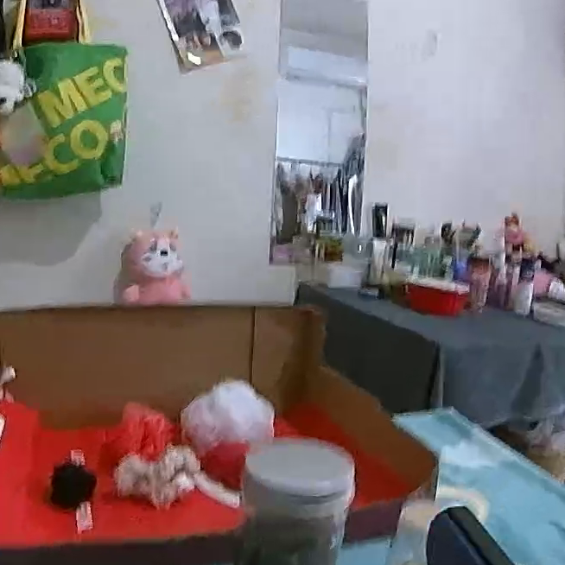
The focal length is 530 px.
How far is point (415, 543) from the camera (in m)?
0.284
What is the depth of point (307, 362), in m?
0.618
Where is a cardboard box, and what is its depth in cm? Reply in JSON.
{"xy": [83, 362], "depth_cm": 55.6}
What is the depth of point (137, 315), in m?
0.557
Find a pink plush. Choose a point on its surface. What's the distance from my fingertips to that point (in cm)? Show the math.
Where the fingertips would meet: at (206, 497), depth ≈ 13.1 cm
Pink plush: at (150, 280), depth ≈ 135.6 cm
Ahead = object depth − fingertip depth = 135.6 − 13.1 = 122.5 cm
Right of the fingertips ≈ -14.6 cm
Down from the fingertips ≈ -24.1 cm
Total distance = √(ahead² + right² + down²) = √(122.5² + (-14.6)² + (-24.1)²) = 125.7 cm
